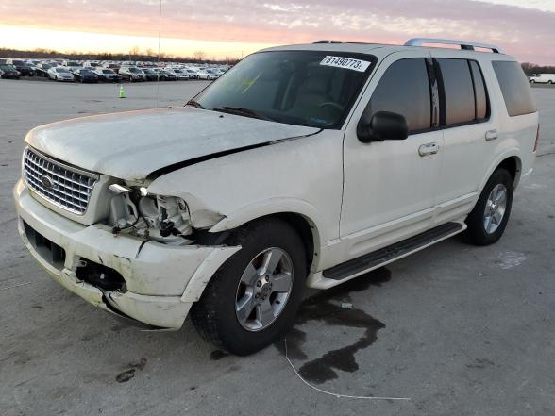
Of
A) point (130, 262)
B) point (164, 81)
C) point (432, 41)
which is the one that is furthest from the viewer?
point (164, 81)

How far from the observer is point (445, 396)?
2945 millimetres

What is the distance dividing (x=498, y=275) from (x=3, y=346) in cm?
409

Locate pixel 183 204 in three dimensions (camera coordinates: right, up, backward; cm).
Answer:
(-49, 2, -269)

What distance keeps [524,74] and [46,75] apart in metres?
54.2

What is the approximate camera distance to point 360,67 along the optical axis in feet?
12.5

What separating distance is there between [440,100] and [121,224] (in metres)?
2.86

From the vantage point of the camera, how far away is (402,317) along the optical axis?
389 cm

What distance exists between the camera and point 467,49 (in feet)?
16.8

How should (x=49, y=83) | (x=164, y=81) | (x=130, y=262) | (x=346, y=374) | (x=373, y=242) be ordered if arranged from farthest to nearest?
(x=164, y=81) > (x=49, y=83) > (x=373, y=242) > (x=346, y=374) > (x=130, y=262)

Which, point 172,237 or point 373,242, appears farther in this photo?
point 373,242

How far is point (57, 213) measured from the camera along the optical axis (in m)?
3.15

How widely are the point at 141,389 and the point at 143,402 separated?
0.41 feet

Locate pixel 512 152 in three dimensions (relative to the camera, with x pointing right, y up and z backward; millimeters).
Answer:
(2430, 574, -5357)

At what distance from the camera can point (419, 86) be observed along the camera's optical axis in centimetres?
413

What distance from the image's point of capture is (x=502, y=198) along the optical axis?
5614 millimetres

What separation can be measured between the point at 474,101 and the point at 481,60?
1.75 feet

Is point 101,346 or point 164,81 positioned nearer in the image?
point 101,346

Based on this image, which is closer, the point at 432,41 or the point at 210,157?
the point at 210,157

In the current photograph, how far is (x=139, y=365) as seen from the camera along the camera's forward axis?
3.09 metres

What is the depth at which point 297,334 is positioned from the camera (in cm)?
355

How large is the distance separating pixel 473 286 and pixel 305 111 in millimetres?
2205

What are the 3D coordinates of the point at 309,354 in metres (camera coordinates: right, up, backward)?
(0.20, -0.94, -3.31)
